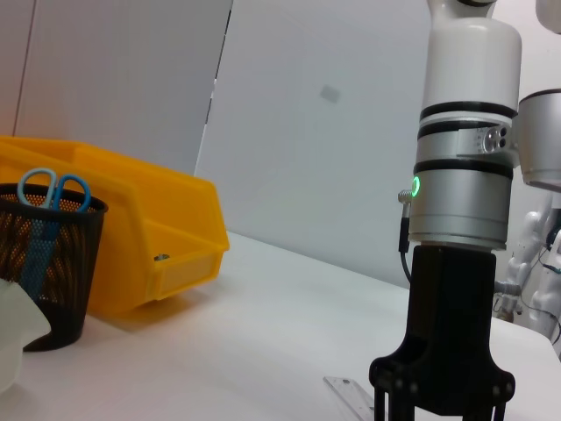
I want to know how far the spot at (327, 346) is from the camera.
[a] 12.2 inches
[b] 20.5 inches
b
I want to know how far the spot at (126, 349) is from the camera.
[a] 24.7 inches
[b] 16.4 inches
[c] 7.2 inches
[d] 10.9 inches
b
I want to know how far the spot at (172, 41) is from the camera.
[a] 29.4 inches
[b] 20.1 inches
a
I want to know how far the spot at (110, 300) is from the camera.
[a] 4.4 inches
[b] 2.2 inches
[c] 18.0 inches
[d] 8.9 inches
c
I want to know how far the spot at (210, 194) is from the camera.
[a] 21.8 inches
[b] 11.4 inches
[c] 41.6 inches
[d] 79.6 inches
a
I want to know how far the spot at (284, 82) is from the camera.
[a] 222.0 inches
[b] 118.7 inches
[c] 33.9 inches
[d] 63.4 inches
c
